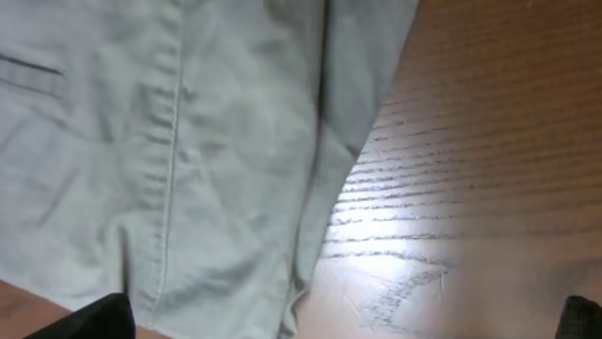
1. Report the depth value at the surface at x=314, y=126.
20.6 centimetres
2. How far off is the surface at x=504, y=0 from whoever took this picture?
16.3 centimetres
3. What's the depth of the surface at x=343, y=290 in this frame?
24.1 centimetres
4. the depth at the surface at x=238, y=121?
21.5 centimetres
